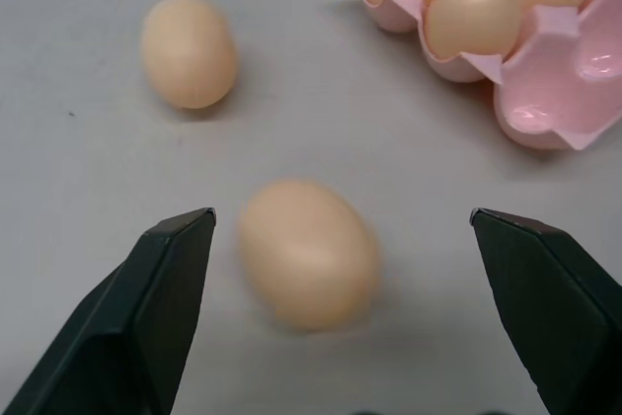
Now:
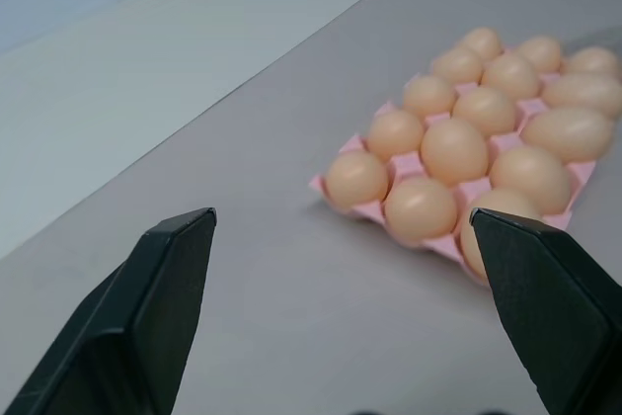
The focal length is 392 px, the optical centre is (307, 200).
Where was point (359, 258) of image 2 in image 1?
[371, 71]
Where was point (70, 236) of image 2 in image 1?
out of view
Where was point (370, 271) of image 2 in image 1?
[379, 87]
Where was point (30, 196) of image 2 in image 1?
out of view
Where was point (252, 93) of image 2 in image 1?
out of view
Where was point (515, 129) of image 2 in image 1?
out of view
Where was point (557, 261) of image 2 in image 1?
on the gripper
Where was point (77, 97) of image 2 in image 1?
out of view
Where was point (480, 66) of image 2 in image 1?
out of view
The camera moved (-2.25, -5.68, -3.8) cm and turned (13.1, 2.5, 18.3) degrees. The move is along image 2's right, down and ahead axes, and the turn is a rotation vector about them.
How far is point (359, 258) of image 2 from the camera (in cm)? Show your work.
In image 1: (371, 71)
Lens distortion: small
Without the rotation = (371, 71) rotated by (-13.1, -2.5, -18.3) degrees = (323, 154)
Disparity in y = 154 - 258 = -104 px
Pixels from centre = 154 - 200 = -46 px
Depth = (focal length × move down - pixels from centre × move ahead) / disparity = (392 × (-5.68) - (-46) × (-3.8)) / (-104) = (-2226.56 - 174.8) / (-104) = -2401.36 / (-104) = 23.1 cm
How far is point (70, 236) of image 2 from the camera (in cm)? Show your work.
In image 1: out of view, so can't triangulate
Depth by eye ≈ 26.5 cm
